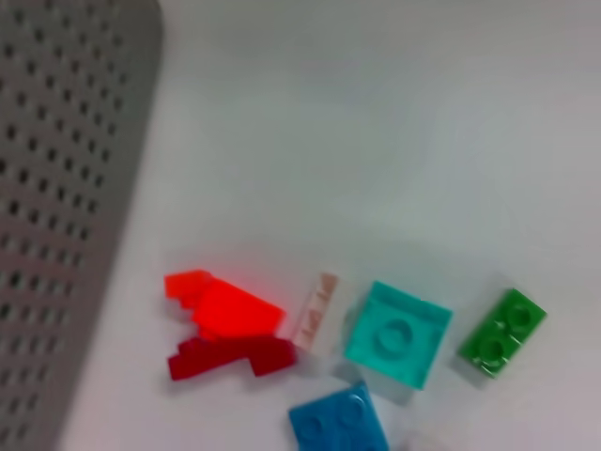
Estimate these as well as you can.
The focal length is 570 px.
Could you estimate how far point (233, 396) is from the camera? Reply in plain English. About 23.0 centimetres from the camera.
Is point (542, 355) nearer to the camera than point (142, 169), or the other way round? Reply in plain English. The nearer one is point (542, 355).
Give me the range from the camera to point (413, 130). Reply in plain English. I'd say 24.0 centimetres.
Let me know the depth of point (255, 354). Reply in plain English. Close to 21.9 centimetres.
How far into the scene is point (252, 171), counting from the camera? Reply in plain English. Close to 24.6 centimetres.
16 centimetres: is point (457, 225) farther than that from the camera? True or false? true
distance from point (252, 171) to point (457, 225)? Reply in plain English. The distance is about 8.8 centimetres.
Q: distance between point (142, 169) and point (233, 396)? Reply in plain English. ~10.5 centimetres
